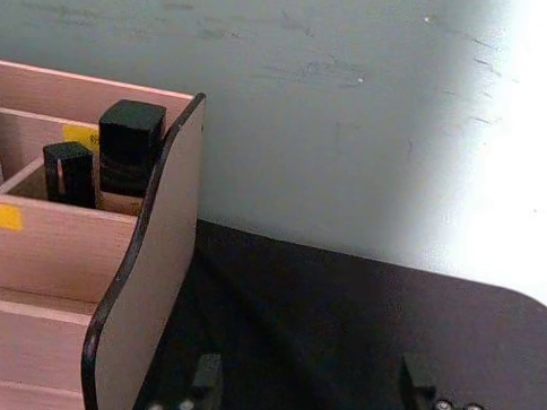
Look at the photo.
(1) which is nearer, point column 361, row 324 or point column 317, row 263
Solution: Point column 361, row 324
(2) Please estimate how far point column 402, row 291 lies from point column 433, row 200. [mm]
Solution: ~87 millimeters
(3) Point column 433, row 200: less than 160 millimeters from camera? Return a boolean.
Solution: False
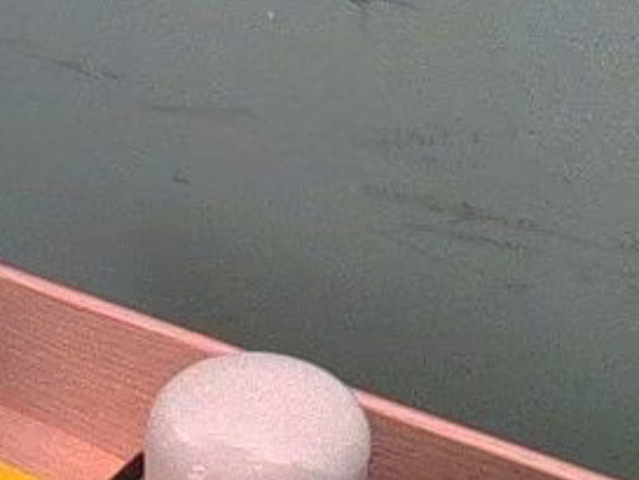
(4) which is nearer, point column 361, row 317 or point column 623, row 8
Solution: Point column 623, row 8
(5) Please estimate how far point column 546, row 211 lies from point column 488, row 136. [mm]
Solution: ~28 millimeters
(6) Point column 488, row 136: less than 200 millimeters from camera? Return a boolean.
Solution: False
